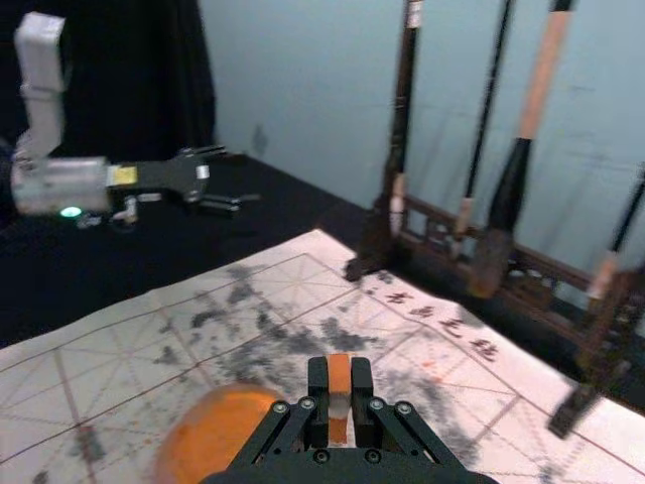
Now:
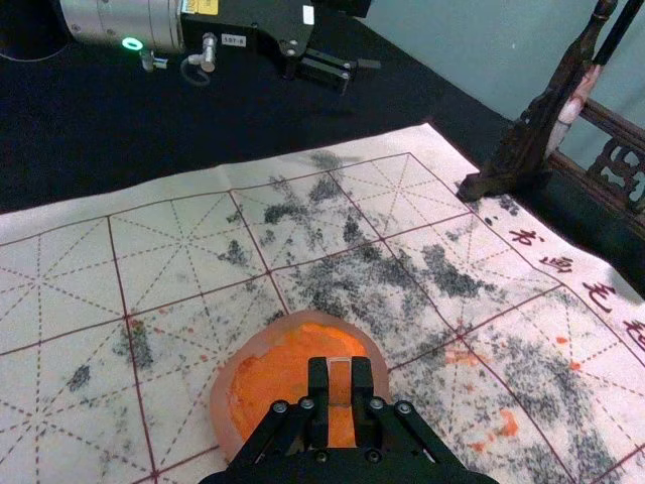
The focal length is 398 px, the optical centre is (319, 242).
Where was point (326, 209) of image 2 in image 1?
[241, 308]
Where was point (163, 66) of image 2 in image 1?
[96, 223]
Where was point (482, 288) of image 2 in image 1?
[367, 342]
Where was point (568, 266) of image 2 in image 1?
[430, 312]
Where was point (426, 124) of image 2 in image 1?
[316, 229]
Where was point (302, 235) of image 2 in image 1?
[224, 331]
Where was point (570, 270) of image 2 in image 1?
[432, 314]
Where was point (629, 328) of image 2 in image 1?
[474, 345]
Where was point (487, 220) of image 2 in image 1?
[369, 291]
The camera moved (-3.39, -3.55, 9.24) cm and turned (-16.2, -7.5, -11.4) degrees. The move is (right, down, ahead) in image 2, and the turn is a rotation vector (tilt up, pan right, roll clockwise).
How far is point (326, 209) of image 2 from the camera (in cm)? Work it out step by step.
Same point in image 1: (241, 308)
Lens distortion: small
Corrected for the turn = (241, 308) rotated by (16.2, 7.5, 11.4) degrees = (294, 184)
Parallax in x = 294 − 326 = -32 px
Pixels from centre = 294 − 319 = -25 px
Depth = (focal length × move right − pixels from centre × move ahead) ÷ parallax = (398 × (-3.39) − (-25) × 9.24) ÷ (-32) = (-1349.22 − (-231)) ÷ (-32) = -1118.22 ÷ (-32) = 34.9 cm
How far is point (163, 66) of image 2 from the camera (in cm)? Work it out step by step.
Same point in image 1: (96, 223)
Lens distortion: small
Corrected for the turn = (96, 223) rotated by (16.2, 7.5, 11.4) degrees = (167, 71)
Parallax in y = 71 − 66 = 5 px, too small to triangulate
Depth ≈ 34.0 cm
